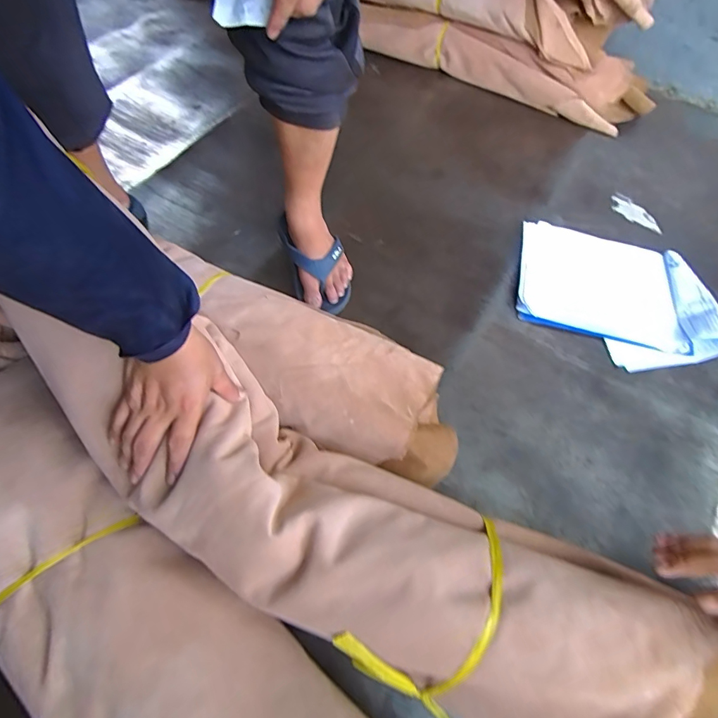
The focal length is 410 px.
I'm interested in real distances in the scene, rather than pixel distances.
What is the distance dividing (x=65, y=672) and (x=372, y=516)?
29.6 centimetres

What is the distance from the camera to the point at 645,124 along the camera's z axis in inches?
38.32

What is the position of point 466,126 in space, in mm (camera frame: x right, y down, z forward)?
(271, -584, 1009)

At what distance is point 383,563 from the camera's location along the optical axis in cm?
40.1

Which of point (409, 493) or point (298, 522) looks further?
point (409, 493)

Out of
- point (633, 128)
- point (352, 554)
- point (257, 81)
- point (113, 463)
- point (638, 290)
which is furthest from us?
point (633, 128)

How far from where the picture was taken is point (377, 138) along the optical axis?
37.87 inches

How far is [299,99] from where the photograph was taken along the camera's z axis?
504 mm

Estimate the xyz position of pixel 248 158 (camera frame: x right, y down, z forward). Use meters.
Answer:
(-0.253, -0.463, 0.946)

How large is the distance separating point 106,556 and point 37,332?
247mm

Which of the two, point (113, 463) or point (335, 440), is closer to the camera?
point (113, 463)

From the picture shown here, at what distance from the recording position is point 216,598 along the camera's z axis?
1.464 ft

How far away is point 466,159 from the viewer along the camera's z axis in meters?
0.948

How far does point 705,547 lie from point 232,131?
112.5 centimetres

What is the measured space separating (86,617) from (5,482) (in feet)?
0.555

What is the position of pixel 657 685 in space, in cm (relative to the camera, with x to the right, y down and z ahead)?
(27.3, 29.7, 38.3)

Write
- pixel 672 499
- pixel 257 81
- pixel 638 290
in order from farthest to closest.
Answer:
pixel 638 290 → pixel 672 499 → pixel 257 81

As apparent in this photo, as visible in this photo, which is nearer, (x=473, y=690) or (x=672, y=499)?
(x=473, y=690)

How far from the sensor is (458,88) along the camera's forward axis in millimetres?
1033

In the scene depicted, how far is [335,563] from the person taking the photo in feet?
1.298

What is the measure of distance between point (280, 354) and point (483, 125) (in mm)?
838

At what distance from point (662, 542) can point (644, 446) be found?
25.2 cm

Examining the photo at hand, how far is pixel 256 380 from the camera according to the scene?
1.746 ft
